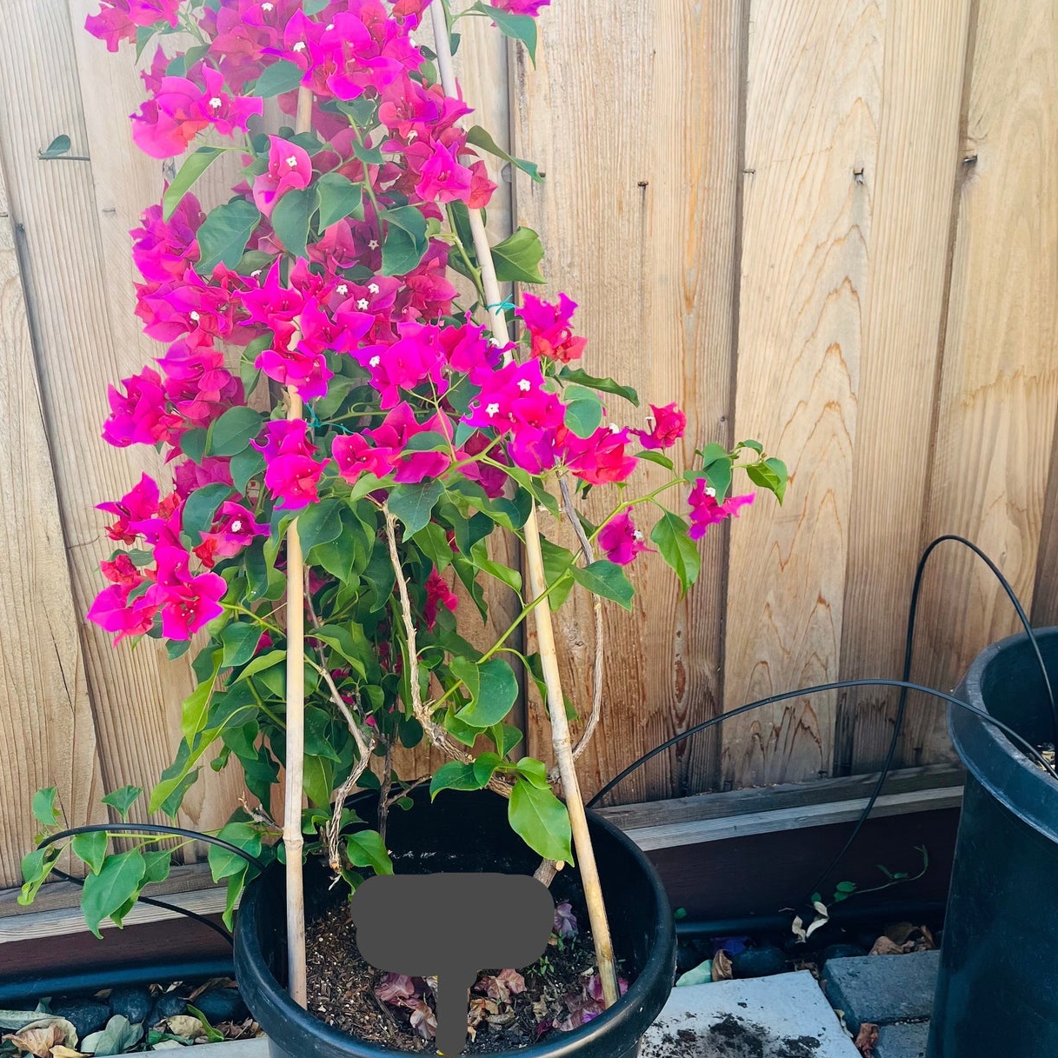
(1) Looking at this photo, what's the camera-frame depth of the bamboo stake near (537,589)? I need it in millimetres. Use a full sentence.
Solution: The distance between the lens and the bamboo stake near (537,589) is 1012mm.
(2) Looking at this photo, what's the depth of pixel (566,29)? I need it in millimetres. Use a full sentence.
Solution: The distance between the lens and pixel (566,29) is 1187mm.
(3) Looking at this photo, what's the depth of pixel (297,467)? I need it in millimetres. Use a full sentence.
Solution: The distance between the lens and pixel (297,467) is 901mm.
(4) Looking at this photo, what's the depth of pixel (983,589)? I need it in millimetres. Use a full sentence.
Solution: The distance between the lens and pixel (983,589) is 1427mm.
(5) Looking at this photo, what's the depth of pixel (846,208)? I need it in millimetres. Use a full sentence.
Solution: The distance between the lens and pixel (846,208) is 1270mm.
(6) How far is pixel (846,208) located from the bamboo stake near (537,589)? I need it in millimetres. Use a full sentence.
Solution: The straight-line distance between pixel (846,208) and the bamboo stake near (537,589) is 498mm.
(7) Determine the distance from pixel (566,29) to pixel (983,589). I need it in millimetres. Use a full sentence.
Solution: Between pixel (566,29) and pixel (983,589), the distance is 682mm.
